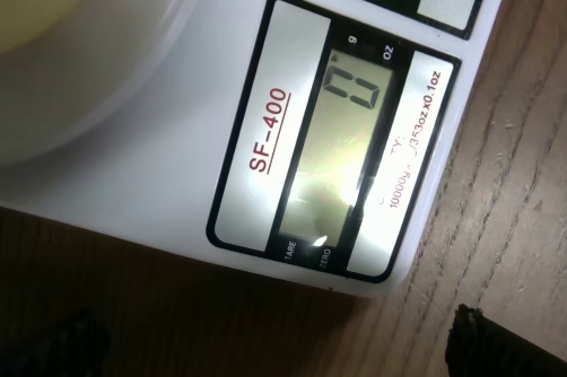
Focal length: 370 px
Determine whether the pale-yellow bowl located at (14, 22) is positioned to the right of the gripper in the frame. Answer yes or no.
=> No.
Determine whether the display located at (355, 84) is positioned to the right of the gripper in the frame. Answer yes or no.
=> Yes.
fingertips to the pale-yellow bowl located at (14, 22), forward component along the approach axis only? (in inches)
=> 0.6
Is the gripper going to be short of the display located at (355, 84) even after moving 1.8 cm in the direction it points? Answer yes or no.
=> Yes.
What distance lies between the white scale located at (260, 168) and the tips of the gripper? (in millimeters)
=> 44
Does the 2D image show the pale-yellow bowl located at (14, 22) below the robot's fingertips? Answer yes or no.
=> No.
